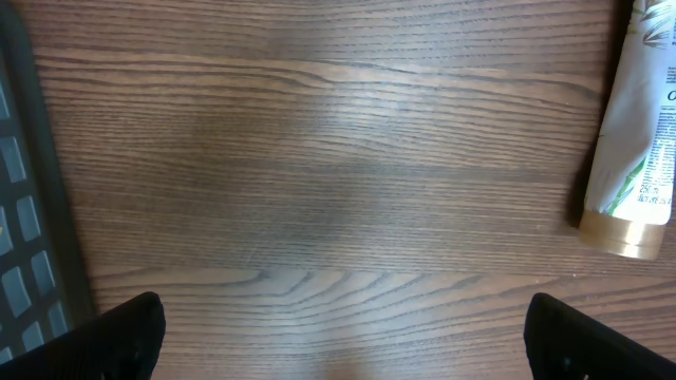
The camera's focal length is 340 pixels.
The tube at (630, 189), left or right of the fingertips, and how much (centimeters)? 20.4 centimeters to the right
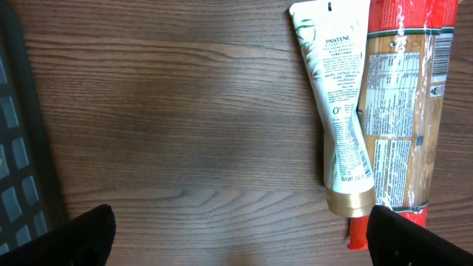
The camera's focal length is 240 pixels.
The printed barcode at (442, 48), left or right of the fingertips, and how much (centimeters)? 19.2 centimeters to the right
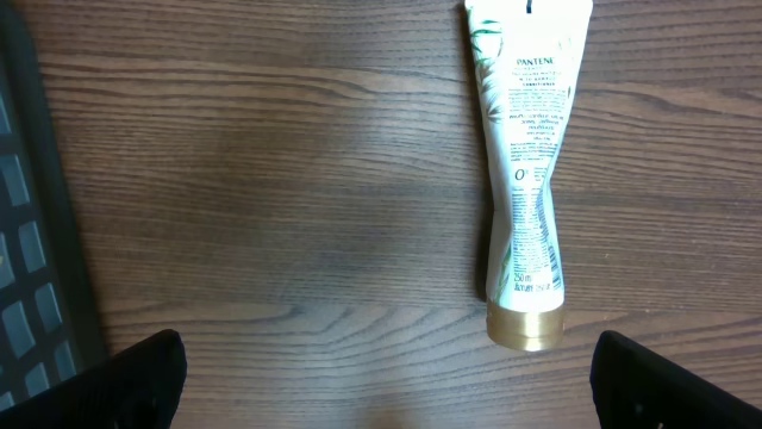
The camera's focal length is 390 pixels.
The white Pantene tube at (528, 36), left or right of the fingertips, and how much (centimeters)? 8.4 centimeters to the right
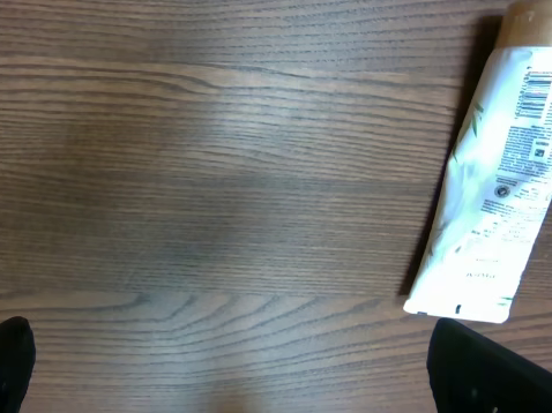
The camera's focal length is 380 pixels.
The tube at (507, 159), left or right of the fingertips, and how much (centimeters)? 17.8 centimeters to the right
